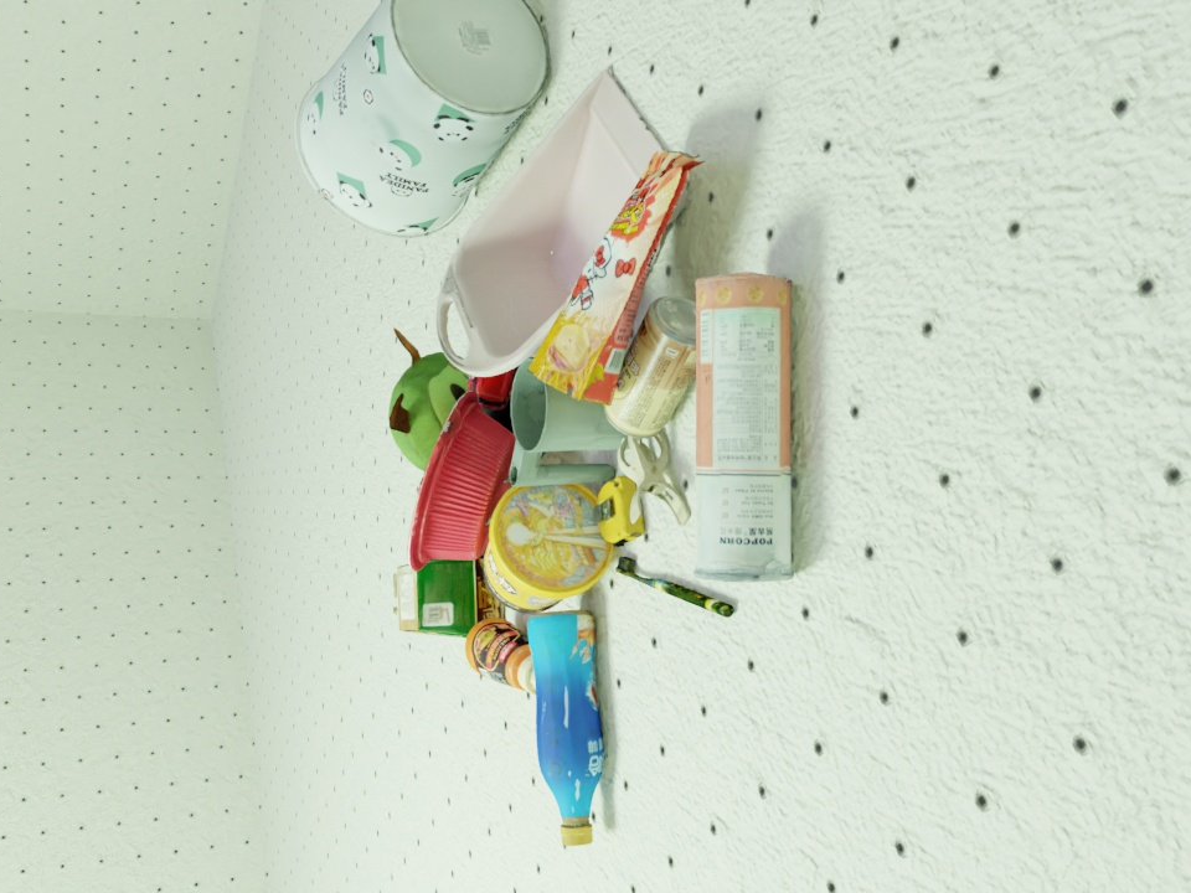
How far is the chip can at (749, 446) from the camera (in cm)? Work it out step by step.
Edges: (745, 273), (743, 581)
Actual span across the view ≈ 22.1 cm
Apparent span = √((745 - 743)² + (581 - 273)²) = 308 px
Focal length ≈ 1140 px
Depth = focal length · actual span / apparent span = 1140 · 22.1 / 308 = 81.8 cm
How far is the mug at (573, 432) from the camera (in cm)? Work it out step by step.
Edges: (526, 365), (526, 485)
Actual span across the view ≈ 10.9 cm
Apparent span = 485 - 365 = 120 px
Depth = focal length · actual span / apparent span = 1140 · 10.9 / 120 = 103.5 cm
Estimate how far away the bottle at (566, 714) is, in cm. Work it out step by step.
Edges: (560, 611), (578, 845)
Actual span across the view ≈ 22.5 cm
Apparent span = √((578 - 560)² + (845 - 611)²) = 235 px
Depth = focal length · actual span / apparent span = 1140 · 22.5 / 235 = 109.1 cm
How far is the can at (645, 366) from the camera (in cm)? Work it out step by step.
Edges: (688, 299), (631, 437)
Actual span across the view ≈ 12.3 cm
Apparent span = √((688 - 631)² + (437 - 299)²) = 149 px
Depth = focal length · actual span / apparent span = 1140 · 12.3 / 149 = 94.1 cm
